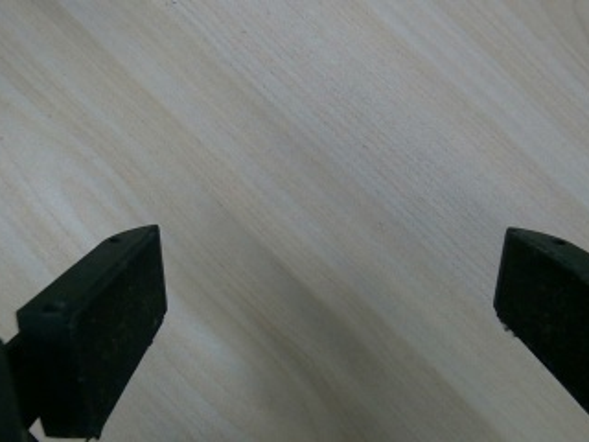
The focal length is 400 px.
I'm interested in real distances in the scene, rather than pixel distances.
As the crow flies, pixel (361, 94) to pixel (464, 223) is six centimetres.
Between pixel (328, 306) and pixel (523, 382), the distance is seven centimetres.
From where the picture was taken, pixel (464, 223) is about fourteen centimetres away.
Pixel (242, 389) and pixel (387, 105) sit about eleven centimetres from each other.
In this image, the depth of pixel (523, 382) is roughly fourteen centimetres.
